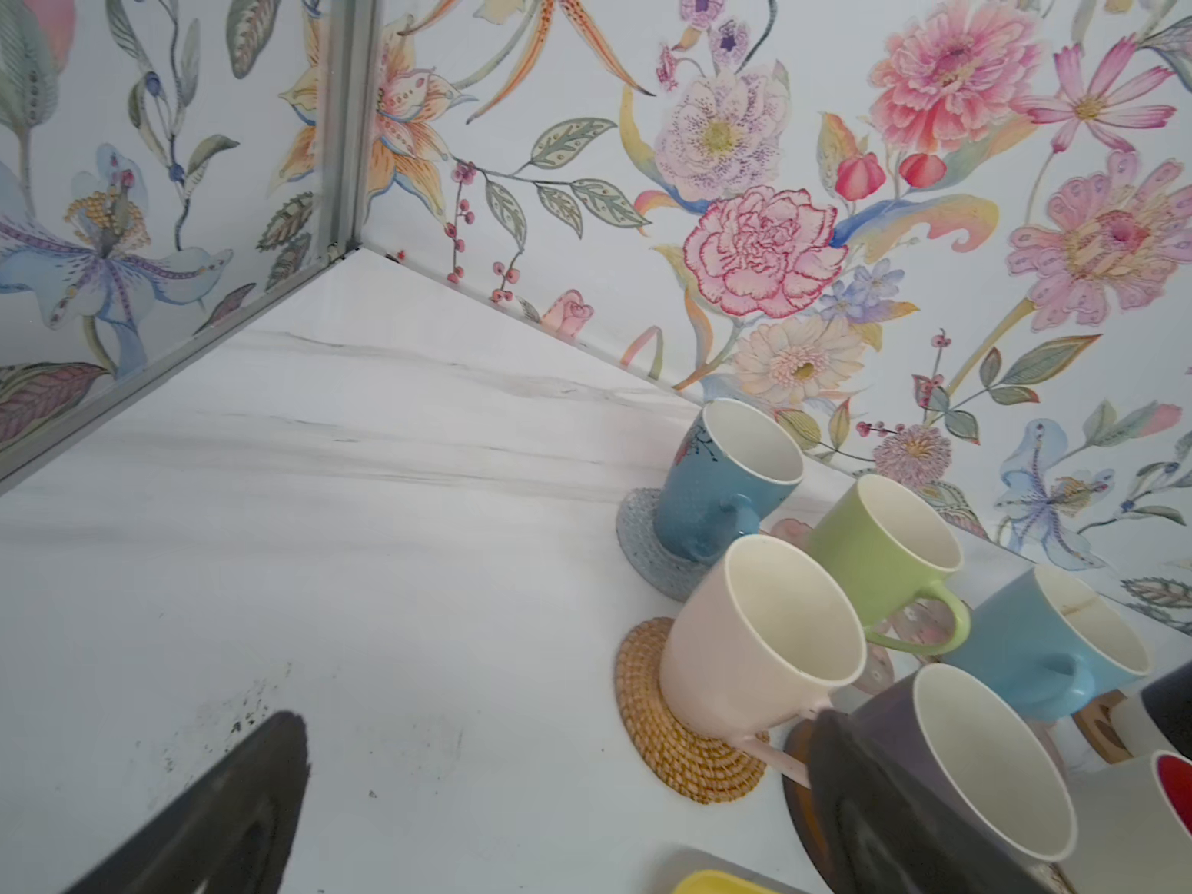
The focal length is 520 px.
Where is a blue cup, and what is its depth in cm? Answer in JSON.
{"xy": [736, 472], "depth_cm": 34.3}
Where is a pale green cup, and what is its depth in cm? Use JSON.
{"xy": [884, 546], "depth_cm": 35.8}
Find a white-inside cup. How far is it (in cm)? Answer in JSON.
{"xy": [997, 766], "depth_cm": 29.0}
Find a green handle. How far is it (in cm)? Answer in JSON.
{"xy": [936, 590], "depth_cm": 35.2}
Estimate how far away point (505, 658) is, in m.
0.312
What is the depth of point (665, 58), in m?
0.474
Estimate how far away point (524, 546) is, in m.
0.374
